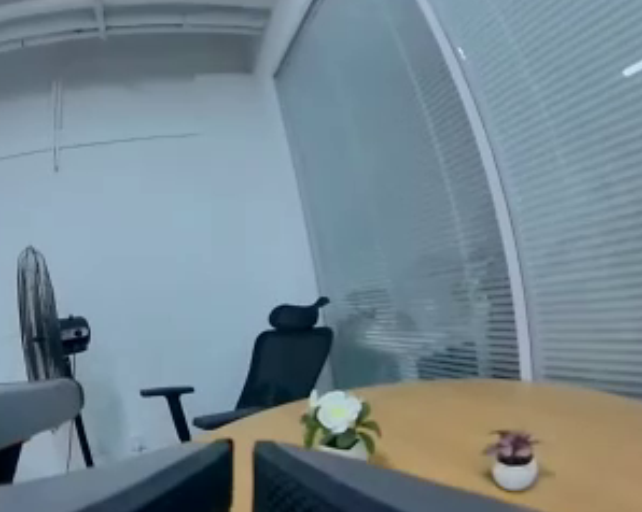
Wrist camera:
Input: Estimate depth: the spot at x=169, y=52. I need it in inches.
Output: 74.6 in
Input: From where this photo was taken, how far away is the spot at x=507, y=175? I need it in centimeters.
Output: 81.2 cm
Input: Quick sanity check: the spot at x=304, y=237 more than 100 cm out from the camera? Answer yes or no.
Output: Yes
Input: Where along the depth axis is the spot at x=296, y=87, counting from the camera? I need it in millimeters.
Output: 1674 mm
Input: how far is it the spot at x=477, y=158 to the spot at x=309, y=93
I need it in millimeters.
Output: 1014 mm
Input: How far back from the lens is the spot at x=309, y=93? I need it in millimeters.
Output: 1580 mm
